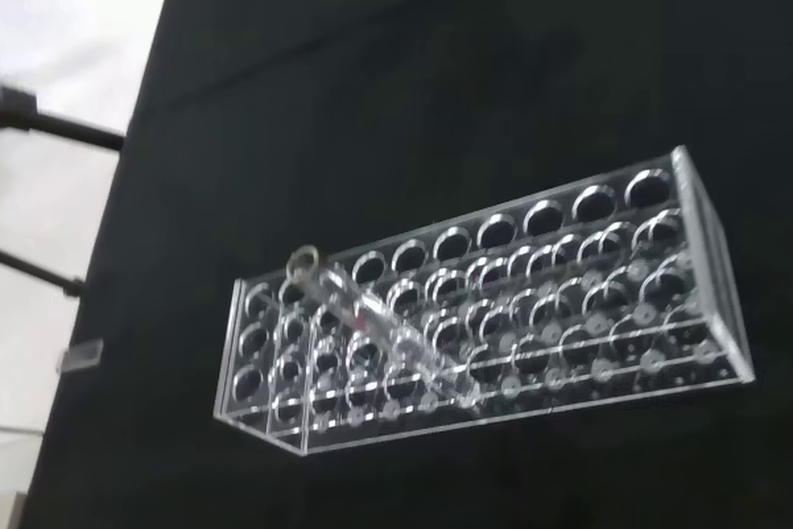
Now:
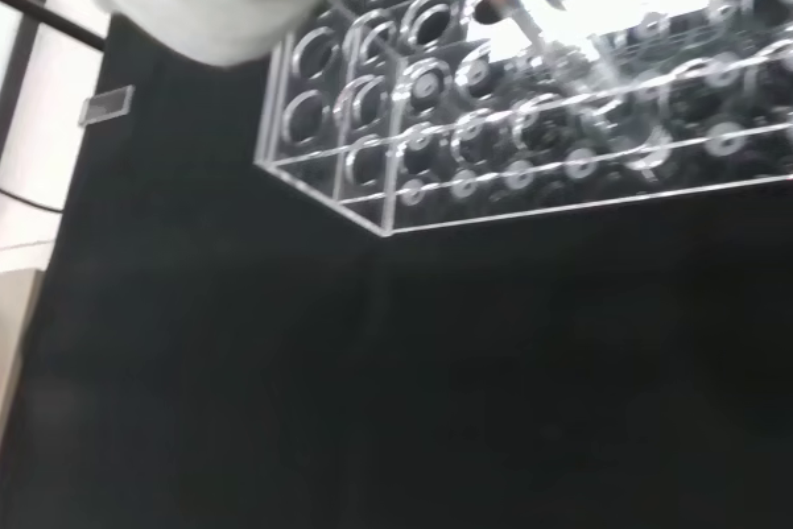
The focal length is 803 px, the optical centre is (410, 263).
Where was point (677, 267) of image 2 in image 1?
[490, 471]
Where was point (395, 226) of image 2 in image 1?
[309, 447]
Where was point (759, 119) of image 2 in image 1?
[527, 377]
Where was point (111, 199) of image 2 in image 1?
[85, 433]
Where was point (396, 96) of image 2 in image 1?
[308, 370]
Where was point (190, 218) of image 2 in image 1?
[152, 446]
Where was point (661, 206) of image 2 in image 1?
[480, 429]
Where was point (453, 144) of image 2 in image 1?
[346, 395]
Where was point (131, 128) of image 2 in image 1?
[101, 376]
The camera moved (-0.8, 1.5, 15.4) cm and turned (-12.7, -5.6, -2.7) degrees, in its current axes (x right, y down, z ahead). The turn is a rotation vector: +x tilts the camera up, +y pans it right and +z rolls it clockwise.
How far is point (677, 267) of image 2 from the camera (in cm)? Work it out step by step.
Match in image 1: (490, 471)
Lens distortion: small
With the camera's turn undone = (490, 471) rotated by (12.7, 5.6, 2.7) degrees = (561, 295)
Parallax in x = 561 − 677 = -116 px
Pixels from centre = 561 − 410 = 151 px
Depth = (focal length × move right − pixels from centre × move ahead) / parallax = (803 × (-0.8) − 151 × 15.4) / (-116) = (-642.4 − 2325.4) / (-116) = -2967.8 / (-116) = 25.6 cm
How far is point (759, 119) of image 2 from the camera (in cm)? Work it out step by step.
Match in image 1: (527, 377)
Lens distortion: small
With the camera's turn undone = (527, 377) rotated by (12.7, 5.6, 2.7) degrees = (606, 206)
Parallax in x = 606 − 759 = -153 px
Pixels from centre = 606 − 410 = 196 px
Depth = (focal length × move right − pixels from centre × move ahead) / parallax = (803 × (-0.8) − 196 × 15.4) / (-153) = (-642.4 − 3018.4) / (-153) = -3660.8 / (-153) = 23.9 cm
